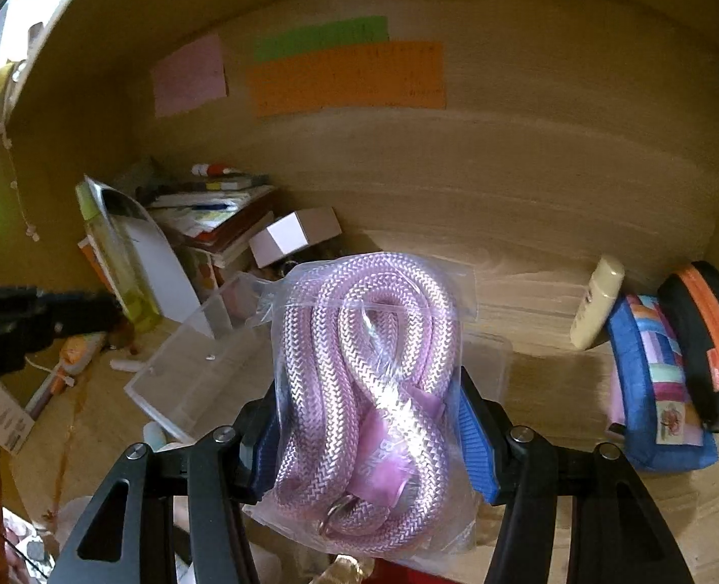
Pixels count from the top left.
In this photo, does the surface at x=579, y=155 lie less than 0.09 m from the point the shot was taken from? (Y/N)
N
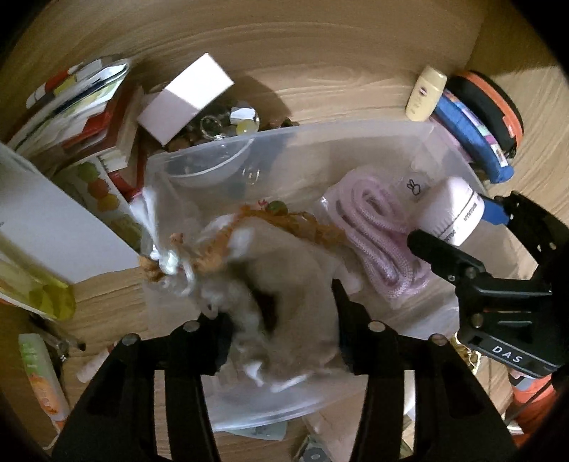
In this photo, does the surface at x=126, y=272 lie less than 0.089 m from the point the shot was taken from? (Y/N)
N
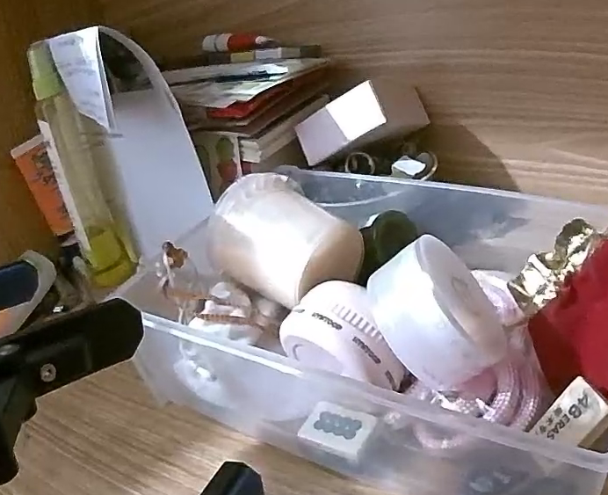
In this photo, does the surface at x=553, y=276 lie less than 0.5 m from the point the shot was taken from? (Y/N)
Y
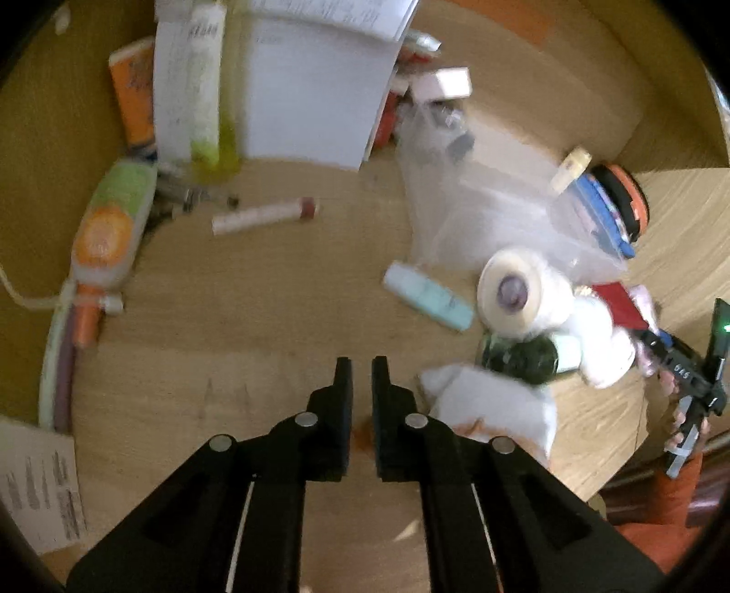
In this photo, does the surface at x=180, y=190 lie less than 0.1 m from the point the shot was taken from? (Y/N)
N
